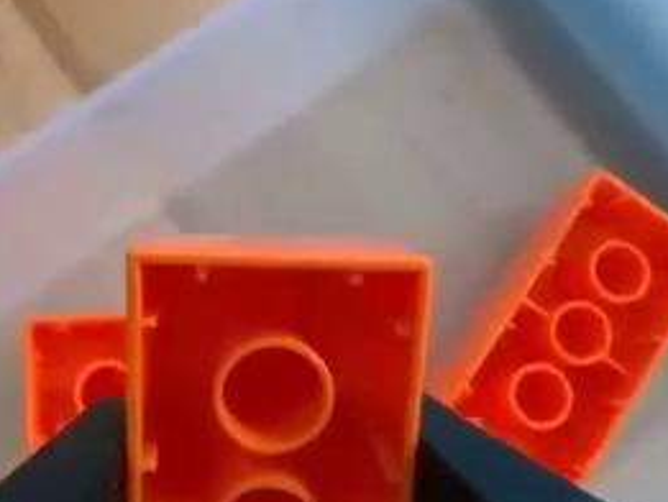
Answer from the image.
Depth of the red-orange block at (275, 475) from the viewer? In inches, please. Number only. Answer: 3.3
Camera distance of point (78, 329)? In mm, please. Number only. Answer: 152
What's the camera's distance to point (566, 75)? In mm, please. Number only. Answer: 212
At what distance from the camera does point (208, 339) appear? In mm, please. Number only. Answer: 84
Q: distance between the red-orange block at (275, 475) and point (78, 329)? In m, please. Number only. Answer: 0.081
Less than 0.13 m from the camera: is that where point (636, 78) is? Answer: Nope
